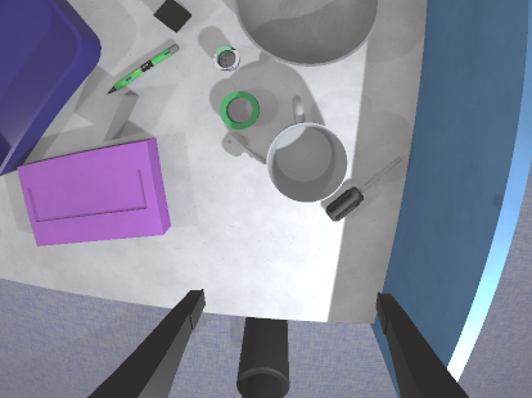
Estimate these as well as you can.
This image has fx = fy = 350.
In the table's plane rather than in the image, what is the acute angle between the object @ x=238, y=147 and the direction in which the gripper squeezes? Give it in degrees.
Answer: ~33°.
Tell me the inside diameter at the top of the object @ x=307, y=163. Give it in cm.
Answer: ~8.6 cm.
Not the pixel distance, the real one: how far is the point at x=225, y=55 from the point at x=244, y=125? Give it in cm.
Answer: ~9.3 cm.
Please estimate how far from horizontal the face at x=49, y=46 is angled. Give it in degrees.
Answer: ~0°.
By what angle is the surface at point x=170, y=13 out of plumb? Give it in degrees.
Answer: ~89°.
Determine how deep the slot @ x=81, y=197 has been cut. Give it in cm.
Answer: ~0.4 cm.
